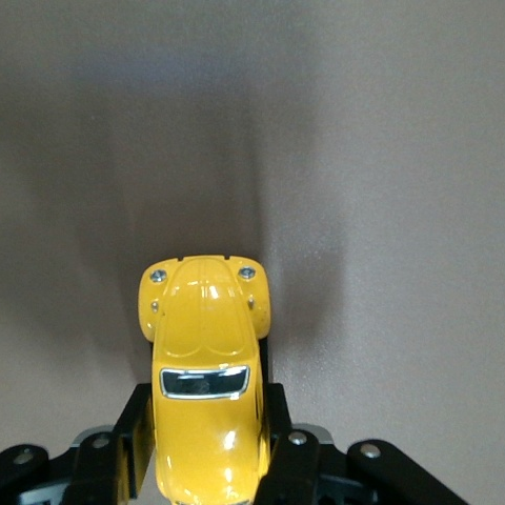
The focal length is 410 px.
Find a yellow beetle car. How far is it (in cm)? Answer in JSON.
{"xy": [203, 304], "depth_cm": 13.3}
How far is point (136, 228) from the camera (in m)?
0.155
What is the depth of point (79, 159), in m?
0.151
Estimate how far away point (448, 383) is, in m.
0.170
